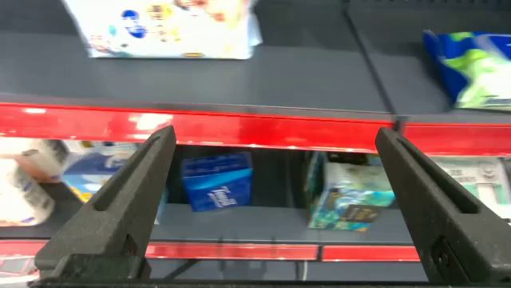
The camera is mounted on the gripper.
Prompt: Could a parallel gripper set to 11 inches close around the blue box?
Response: Yes

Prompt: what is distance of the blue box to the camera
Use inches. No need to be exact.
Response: 22 inches

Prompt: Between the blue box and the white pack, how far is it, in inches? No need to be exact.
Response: 13 inches

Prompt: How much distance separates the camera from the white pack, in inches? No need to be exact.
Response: 12 inches

